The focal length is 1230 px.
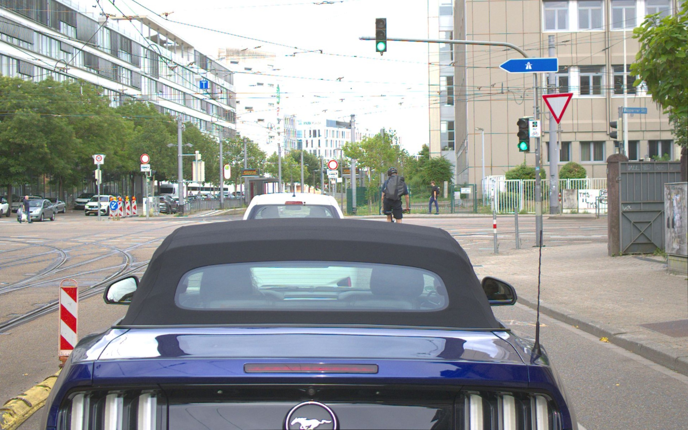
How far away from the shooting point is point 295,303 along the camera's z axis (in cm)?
651

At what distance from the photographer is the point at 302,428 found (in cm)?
357

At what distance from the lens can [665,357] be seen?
11.1m

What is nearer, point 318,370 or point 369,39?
point 318,370

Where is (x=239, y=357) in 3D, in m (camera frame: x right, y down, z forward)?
(-0.33, 0.47, 3.94)

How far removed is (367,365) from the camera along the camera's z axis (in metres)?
3.84

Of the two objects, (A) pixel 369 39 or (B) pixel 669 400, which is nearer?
(B) pixel 669 400

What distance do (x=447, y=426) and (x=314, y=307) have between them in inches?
105

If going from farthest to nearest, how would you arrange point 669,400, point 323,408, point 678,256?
point 678,256 → point 669,400 → point 323,408

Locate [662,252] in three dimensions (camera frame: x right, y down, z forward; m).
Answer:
(6.13, 0.78, 23.47)

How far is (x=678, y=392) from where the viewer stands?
962cm

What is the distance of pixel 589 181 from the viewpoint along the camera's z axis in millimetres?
73438

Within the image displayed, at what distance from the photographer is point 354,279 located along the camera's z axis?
458 centimetres

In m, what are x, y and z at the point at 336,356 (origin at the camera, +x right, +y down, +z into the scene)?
(-0.02, 0.46, 3.93)

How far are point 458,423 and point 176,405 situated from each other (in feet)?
2.74

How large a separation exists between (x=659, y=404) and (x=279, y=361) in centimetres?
573

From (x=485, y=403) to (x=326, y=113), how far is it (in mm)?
67037

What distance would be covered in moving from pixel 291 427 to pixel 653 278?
1583 centimetres

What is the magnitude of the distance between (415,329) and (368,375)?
0.61 meters

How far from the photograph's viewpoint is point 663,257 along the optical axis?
23077 millimetres

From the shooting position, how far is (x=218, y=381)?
11.9 ft

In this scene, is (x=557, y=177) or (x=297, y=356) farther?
(x=557, y=177)

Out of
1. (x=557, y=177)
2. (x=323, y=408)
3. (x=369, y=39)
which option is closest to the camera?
(x=323, y=408)
